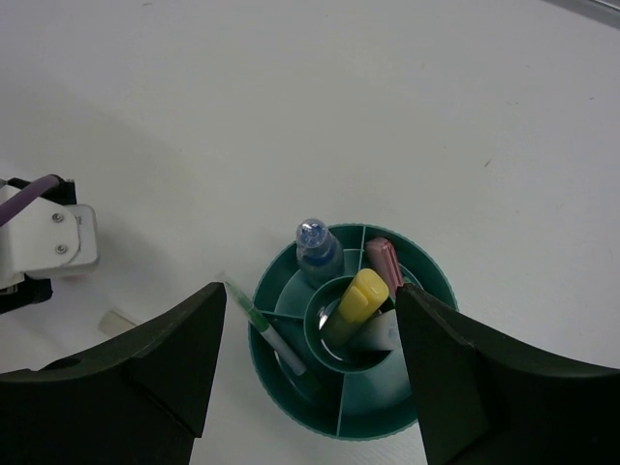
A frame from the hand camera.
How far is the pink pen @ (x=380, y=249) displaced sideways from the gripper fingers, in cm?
5.1 cm right
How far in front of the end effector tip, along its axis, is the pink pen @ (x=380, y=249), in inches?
around 3.9 in
